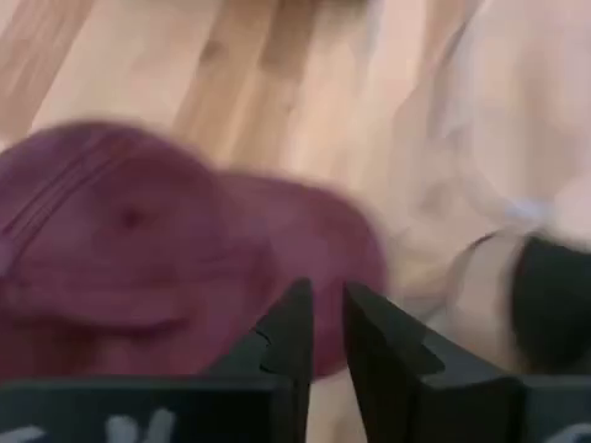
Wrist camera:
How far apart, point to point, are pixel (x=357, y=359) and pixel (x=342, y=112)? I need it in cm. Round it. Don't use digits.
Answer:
Twenty-six centimetres
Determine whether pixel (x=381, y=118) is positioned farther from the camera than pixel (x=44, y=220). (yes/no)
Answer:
Yes
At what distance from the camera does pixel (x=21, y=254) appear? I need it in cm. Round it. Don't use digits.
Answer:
Seventeen centimetres
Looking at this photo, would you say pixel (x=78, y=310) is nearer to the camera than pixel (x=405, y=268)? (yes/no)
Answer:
Yes
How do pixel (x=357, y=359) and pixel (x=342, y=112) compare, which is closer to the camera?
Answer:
Pixel (x=357, y=359)
